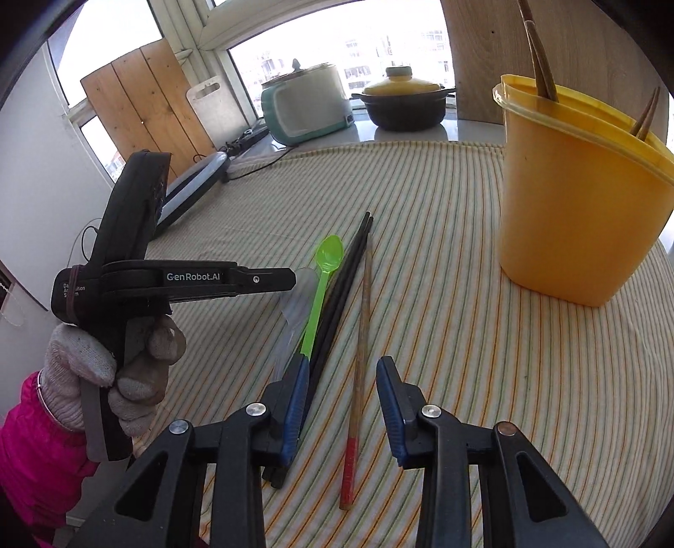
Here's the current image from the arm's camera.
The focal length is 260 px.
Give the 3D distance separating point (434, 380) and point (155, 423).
About 0.244 metres, straight-line.
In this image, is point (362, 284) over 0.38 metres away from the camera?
No.
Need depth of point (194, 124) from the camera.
Around 0.511 metres.
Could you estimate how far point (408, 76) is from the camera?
Maybe 0.326 metres.
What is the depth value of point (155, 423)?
Depth: 0.175 metres.
